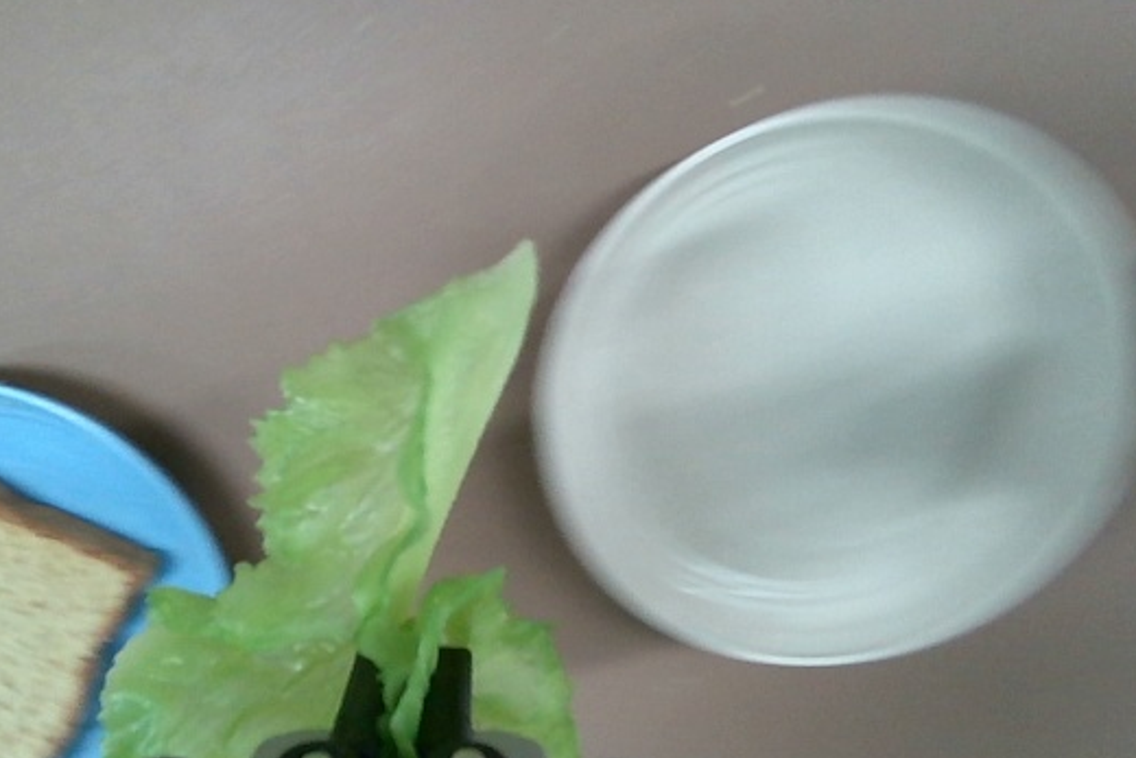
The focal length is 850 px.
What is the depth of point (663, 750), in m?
0.37
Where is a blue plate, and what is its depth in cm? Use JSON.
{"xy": [29, 442], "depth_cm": 32.9}
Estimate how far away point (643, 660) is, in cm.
35.9
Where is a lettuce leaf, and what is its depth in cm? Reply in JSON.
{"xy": [392, 501], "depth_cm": 15.7}
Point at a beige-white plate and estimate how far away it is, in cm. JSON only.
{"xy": [850, 379], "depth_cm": 31.6}
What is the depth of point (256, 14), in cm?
29.5
